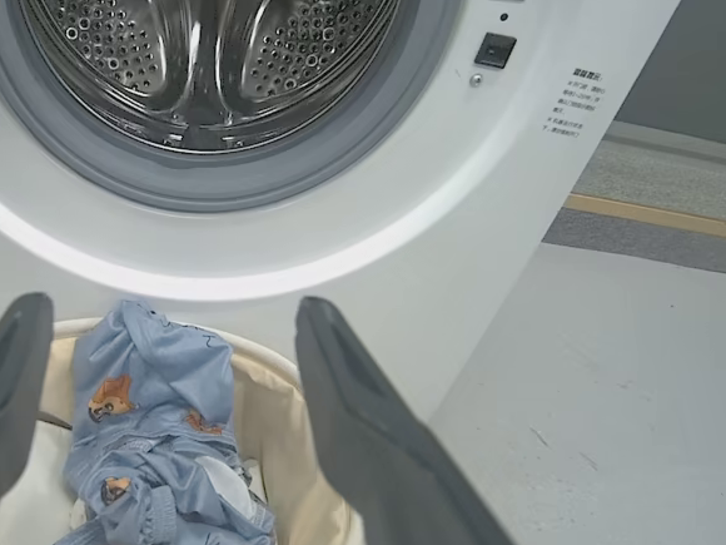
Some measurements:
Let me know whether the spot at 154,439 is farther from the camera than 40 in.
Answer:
No
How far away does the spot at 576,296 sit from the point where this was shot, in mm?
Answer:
Depth: 1212 mm.
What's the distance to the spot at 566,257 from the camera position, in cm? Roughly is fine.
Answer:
Approximately 132 cm.
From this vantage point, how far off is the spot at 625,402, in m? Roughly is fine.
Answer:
It's 1.01 m away.
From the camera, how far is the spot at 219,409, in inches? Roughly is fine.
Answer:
The spot at 219,409 sits about 20 in away.
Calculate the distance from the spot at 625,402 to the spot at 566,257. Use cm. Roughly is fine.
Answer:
It comes to 38 cm.
